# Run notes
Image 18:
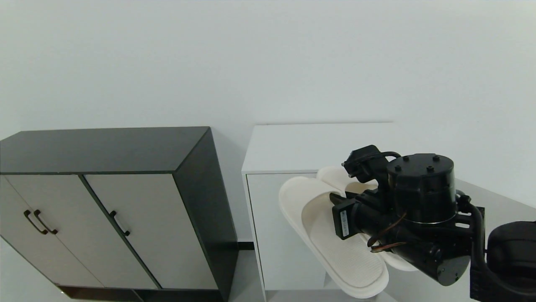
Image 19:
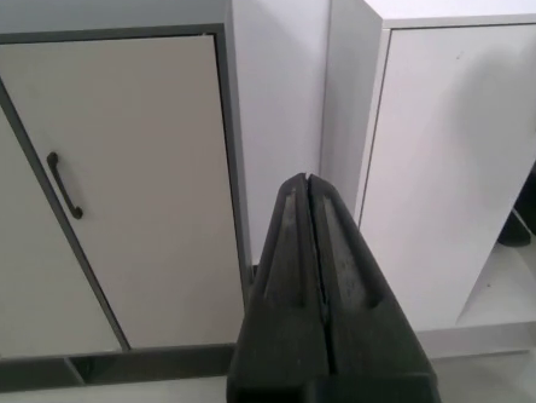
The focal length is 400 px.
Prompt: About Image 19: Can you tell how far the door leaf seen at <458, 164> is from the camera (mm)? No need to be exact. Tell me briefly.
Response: 489 mm from the camera.

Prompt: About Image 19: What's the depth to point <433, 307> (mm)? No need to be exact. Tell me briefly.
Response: Maybe 703 mm.

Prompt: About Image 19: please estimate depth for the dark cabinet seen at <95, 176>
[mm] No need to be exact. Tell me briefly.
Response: 473 mm from the camera.

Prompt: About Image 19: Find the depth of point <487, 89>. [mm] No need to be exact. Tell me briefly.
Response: 427 mm, roughly.

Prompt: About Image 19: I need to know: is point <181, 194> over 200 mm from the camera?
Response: yes

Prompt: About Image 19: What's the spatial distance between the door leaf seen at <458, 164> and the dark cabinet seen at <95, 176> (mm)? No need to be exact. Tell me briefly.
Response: Best guess: 442 mm.

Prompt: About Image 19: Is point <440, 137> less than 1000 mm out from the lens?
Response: yes

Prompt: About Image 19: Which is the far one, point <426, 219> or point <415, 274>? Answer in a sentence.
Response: The more distant is point <415, 274>.

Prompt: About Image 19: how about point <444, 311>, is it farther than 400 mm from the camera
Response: yes

